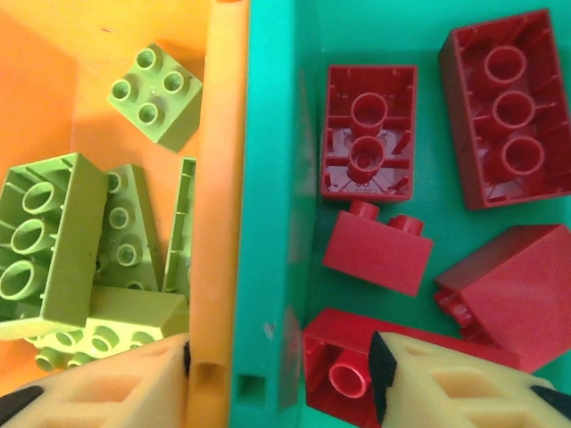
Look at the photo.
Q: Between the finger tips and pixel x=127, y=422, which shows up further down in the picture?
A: Pixel x=127, y=422
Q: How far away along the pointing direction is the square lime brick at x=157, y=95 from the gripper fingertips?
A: 0.090 meters
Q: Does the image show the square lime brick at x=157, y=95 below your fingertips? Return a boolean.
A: False
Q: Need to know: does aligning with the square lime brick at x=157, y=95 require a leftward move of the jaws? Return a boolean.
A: True
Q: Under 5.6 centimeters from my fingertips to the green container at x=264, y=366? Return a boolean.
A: True
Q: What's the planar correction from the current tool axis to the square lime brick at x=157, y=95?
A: 0.055 meters to the left; 0.054 meters up
